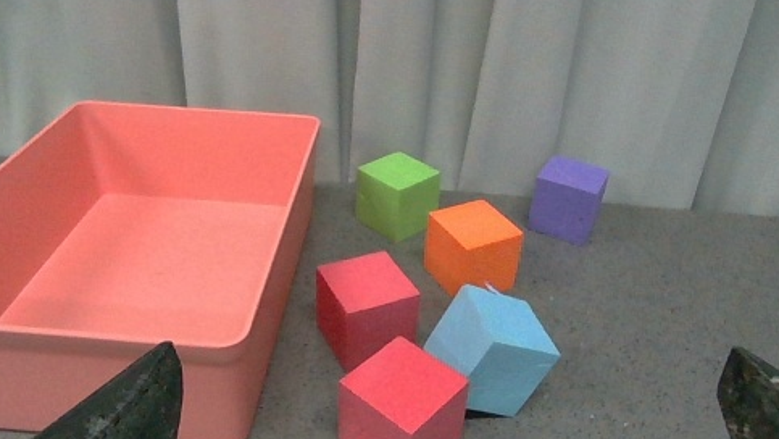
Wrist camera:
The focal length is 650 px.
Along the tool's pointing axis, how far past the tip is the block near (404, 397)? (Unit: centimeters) 21.5 cm.
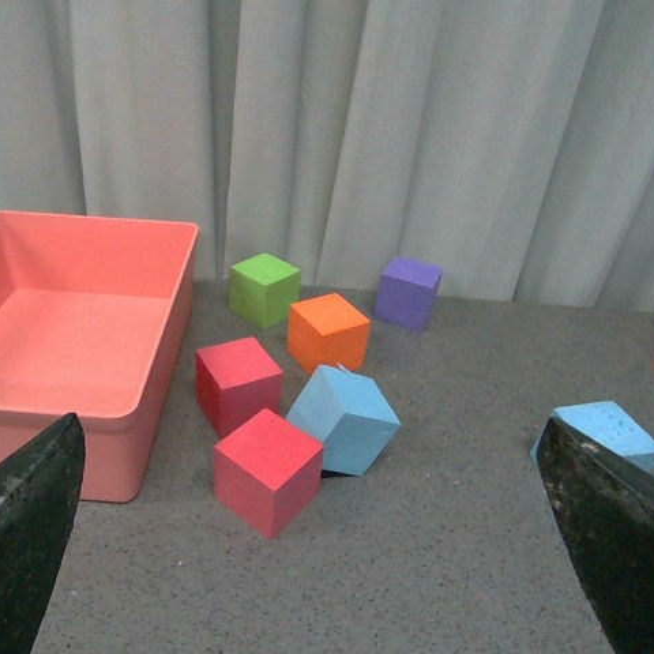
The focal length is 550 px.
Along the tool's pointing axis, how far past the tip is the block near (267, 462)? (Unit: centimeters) 21.4 cm.
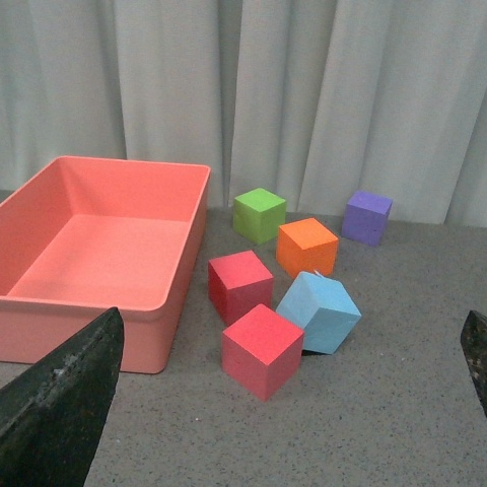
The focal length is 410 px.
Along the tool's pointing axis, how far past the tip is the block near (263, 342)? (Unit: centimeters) 21.6 cm.
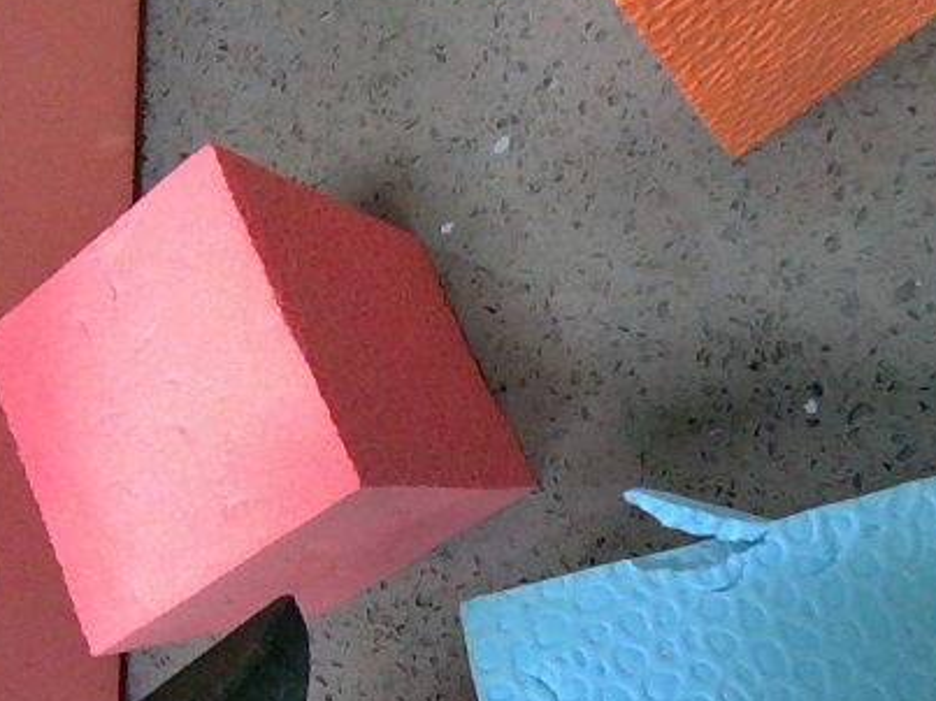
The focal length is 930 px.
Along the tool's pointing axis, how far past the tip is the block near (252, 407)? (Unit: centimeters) 4.1 cm.
